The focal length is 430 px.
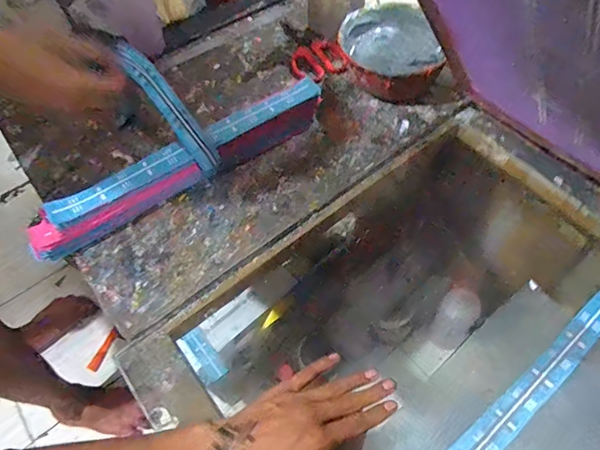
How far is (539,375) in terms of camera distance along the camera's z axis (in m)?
0.440

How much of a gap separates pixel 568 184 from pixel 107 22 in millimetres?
816

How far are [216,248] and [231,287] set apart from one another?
0.177ft

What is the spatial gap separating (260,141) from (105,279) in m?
0.274

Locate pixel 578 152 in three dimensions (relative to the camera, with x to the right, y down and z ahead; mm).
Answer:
(378, -98, 556)

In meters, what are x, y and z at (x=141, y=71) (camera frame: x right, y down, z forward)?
(-0.186, -0.181, 0.523)

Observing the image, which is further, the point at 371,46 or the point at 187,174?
the point at 371,46

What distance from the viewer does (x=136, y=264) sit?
55.5cm

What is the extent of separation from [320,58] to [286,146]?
0.670ft

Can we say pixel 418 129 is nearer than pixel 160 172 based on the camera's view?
No

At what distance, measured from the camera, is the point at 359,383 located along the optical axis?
0.434 m

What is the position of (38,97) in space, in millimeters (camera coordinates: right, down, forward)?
(-357, -175, 619)

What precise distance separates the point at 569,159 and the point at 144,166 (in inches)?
22.42

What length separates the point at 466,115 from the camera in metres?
0.653

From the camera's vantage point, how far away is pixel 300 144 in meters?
0.644

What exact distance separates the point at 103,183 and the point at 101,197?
18 millimetres

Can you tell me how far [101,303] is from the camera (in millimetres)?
532

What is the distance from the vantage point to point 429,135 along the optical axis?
645mm

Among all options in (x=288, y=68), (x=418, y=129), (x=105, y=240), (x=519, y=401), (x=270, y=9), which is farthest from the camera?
(x=270, y=9)

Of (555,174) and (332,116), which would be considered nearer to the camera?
(555,174)

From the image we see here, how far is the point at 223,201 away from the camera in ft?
1.969

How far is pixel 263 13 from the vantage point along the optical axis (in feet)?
2.734

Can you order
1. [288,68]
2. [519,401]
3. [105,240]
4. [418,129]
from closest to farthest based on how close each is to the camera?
[519,401], [105,240], [418,129], [288,68]
